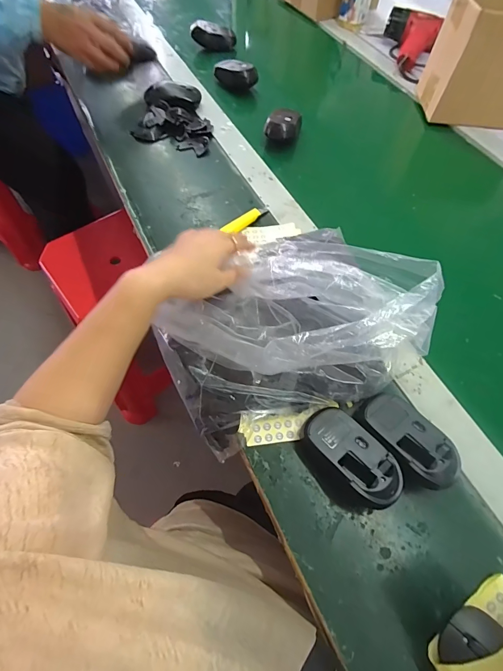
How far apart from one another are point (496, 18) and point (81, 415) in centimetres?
81.6

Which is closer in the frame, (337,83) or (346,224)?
(337,83)

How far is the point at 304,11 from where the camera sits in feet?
2.89

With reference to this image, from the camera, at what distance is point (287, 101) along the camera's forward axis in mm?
1101

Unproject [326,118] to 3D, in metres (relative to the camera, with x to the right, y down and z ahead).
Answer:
(0.241, -0.698, 1.096)

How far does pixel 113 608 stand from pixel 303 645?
5.81 inches

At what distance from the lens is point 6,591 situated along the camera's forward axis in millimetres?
160

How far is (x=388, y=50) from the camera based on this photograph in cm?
80.7

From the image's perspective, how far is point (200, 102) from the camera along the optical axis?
0.66 m

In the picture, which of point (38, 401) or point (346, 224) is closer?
point (38, 401)

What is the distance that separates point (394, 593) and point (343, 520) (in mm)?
69

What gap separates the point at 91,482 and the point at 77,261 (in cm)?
73.6

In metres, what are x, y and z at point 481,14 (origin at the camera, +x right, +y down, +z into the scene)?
(0.360, -0.502, 0.533)

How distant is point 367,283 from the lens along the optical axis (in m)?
0.34

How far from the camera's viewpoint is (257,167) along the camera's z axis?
0.58 meters

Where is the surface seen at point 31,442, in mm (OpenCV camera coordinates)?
(-163, 79, 251)

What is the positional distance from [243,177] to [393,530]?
1.750 feet

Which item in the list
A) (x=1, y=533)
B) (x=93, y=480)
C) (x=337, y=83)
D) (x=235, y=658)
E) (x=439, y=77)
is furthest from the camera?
(x=337, y=83)

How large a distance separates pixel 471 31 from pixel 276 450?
0.72 metres

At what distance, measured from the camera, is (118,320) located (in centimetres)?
30.5

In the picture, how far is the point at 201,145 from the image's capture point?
60.7 cm

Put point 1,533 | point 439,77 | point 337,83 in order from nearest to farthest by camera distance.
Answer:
1. point 1,533
2. point 439,77
3. point 337,83
